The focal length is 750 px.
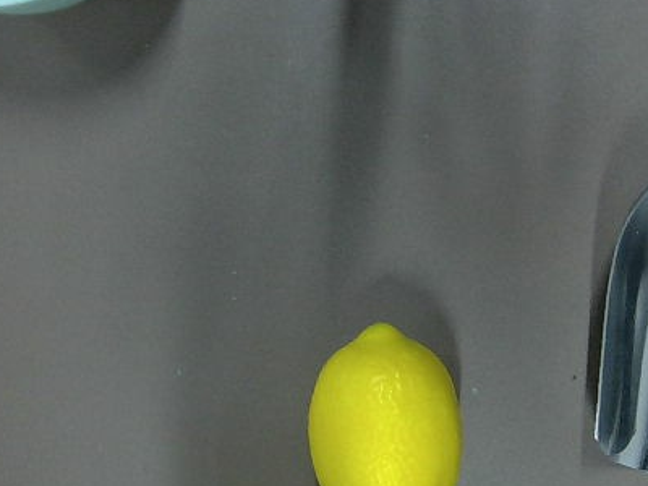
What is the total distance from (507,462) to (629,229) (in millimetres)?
120

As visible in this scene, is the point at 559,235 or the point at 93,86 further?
the point at 93,86

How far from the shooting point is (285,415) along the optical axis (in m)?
0.352

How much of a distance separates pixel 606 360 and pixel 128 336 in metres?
0.222

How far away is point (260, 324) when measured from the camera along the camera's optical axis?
356 mm

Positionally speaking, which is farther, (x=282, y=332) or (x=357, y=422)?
(x=282, y=332)

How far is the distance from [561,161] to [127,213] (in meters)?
0.206

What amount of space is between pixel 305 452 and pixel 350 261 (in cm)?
9.3

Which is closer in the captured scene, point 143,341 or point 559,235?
point 559,235

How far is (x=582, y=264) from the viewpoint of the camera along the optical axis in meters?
0.337

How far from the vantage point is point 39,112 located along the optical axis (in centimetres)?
37.6

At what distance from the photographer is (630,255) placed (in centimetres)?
30.6

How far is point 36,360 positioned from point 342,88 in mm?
198

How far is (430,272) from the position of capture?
1.136 feet

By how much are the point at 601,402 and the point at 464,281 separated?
0.082 m

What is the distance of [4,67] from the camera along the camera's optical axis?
379 millimetres

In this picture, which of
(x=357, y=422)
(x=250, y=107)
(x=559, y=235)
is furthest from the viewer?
(x=250, y=107)

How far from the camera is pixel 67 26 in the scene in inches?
14.79

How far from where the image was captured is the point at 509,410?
33.9 centimetres

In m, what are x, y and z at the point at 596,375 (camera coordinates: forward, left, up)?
(0.334, -0.125, -0.060)

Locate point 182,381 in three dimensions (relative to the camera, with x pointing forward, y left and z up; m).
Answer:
(0.360, 0.068, -0.067)

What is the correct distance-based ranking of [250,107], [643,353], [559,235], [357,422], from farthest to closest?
[250,107] > [559,235] > [643,353] > [357,422]

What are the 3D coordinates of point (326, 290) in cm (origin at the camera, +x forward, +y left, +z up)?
(35.3, -0.1, -2.3)
